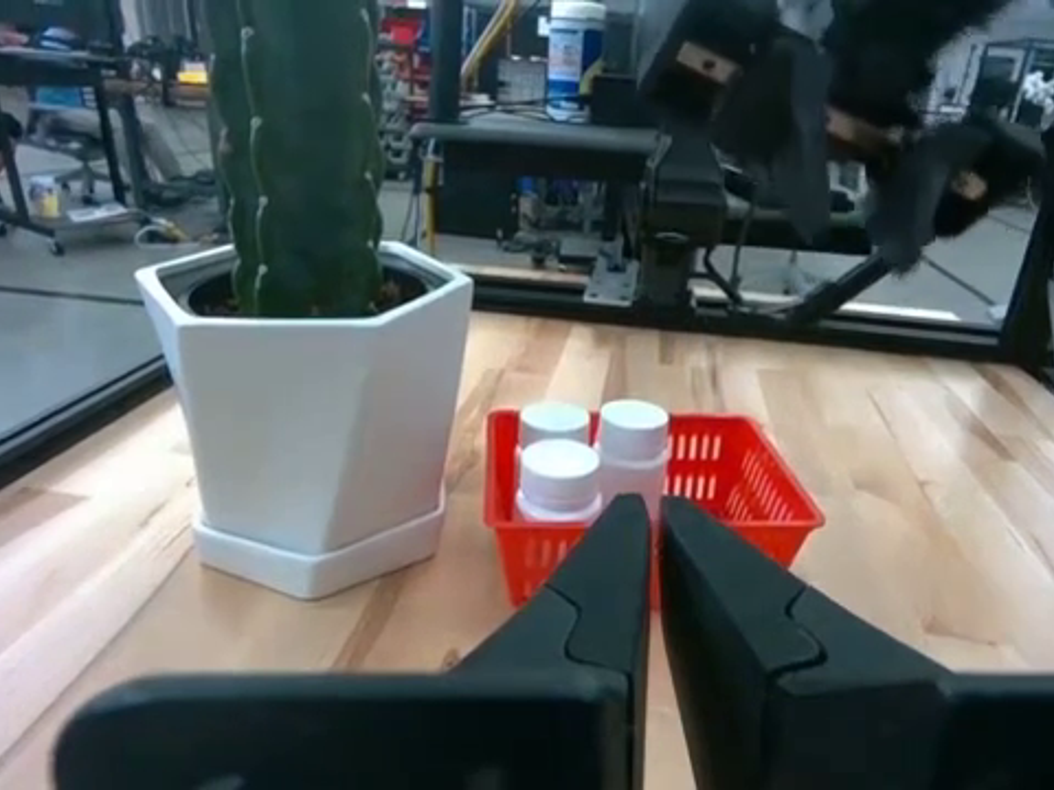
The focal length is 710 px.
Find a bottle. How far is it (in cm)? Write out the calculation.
Location: (556, 494)
Edge pixels: (521, 480), (598, 480)
Size in the image = 598 - 521 = 77 px
Physical size ≈ 3.7 cm
Distance from the camera = focal length × physical size / size in the image = 710 × 3.7 / 77 = 34.1 cm
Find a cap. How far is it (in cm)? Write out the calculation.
Location: (631, 418)
Edge pixels: (600, 430), (666, 430)
Size in the image = 666 - 600 = 66 px
Physical size ≈ 3.4 cm
Distance from the camera = focal length × physical size / size in the image = 710 × 3.4 / 66 = 36.6 cm
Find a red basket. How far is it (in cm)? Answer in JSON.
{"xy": [727, 472], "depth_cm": 42.2}
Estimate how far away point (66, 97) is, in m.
3.438
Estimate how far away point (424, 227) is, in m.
1.387
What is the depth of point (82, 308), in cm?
287.3
